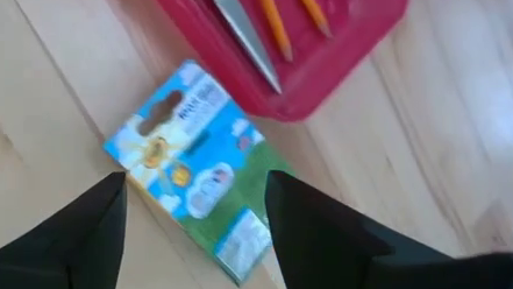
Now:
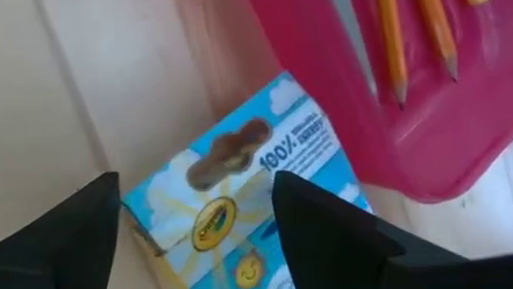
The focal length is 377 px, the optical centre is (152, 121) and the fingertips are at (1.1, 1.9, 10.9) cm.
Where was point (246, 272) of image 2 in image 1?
[179, 177]
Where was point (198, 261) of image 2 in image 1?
[149, 174]
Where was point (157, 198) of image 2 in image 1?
[121, 143]
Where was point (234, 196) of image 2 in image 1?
[164, 136]
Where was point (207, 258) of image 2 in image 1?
[154, 171]
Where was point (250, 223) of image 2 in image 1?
[176, 149]
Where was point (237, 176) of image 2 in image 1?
[165, 125]
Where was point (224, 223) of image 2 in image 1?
[161, 152]
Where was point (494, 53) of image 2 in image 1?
[357, 15]
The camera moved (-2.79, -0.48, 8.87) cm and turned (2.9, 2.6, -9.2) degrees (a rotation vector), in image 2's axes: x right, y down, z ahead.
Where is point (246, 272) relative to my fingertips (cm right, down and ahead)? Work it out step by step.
Same point in image 1: (179, 177)
Lens distortion: small
Corrected for the turn = (179, 177) rotated by (-2.9, -2.6, 9.2) degrees = (151, 199)
Parallax in x = 151 - 246 = -95 px
Pixels from centre = 151 - 152 = -1 px
Depth = (focal length · move right - pixels from centre · move ahead) / parallax = (377 · (-2.79) - (-1) · 8.87) / (-95) = (-1051.83 - (-8.87)) / (-95) = -1042.96 / (-95) = 11.0 cm
Right of the camera = (x - centre x) · depth / focal length = (246 - 152) · 11.0 / 377 = 2.7 cm
Down from the camera = (y - centre y) · depth / focal length = (272 - 121) · 11.0 / 377 = 4.4 cm
Offset = (right, down, depth) - fingertips = (2.7, 4.4, 11.0) - (1.1, 1.9, 10.9) = (1.6, 2.5, 0.1) cm
Would the fingertips close on that exact spot? no
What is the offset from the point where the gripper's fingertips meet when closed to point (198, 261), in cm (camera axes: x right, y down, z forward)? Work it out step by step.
Same point in image 1: (149, 174)
Lens distortion: small
Corrected for the turn = (149, 174) rotated by (-2.9, -2.6, 9.2) degrees = (122, 191)
Parallax in x = 122 - 198 = -76 px
Pixels from centre = 122 - 152 = -30 px
Depth = (focal length · move right - pixels from centre · move ahead) / parallax = (377 · (-2.79) - (-30) · 8.87) / (-76) = (-1051.83 - (-266.1)) / (-76) = -785.73 / (-76) = 10.3 cm
Right of the camera = (x - centre x) · depth / focal length = (198 - 152) · 10.3 / 377 = 1.3 cm
Down from the camera = (y - centre y) · depth / focal length = (261 - 121) · 10.3 / 377 = 3.8 cm
Offset = (right, down, depth) - fingertips = (1.3, 3.8, 10.3) - (1.1, 1.9, 10.9) = (0.2, 1.9, -0.6) cm
Would the fingertips close on that exact spot? maybe
